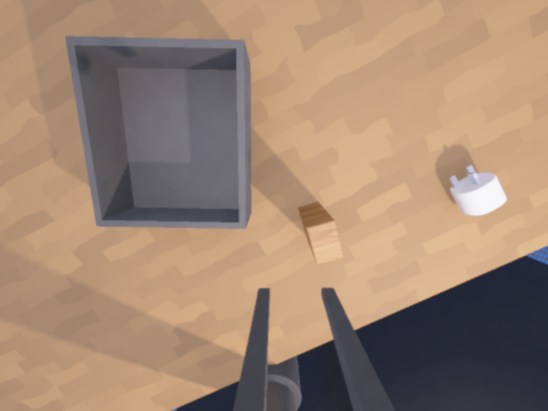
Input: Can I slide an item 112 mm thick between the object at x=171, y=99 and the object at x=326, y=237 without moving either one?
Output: no
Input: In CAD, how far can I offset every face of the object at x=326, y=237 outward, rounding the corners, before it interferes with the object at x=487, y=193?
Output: 158 mm
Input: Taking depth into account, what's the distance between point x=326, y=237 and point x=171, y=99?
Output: 234 mm
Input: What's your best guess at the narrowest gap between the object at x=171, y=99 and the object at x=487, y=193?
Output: 244 mm
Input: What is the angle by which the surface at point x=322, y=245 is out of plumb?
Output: 90 degrees
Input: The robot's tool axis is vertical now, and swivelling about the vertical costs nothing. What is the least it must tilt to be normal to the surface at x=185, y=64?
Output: 89 degrees
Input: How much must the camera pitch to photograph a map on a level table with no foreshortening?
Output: 13 degrees
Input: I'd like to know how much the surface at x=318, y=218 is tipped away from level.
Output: 89 degrees
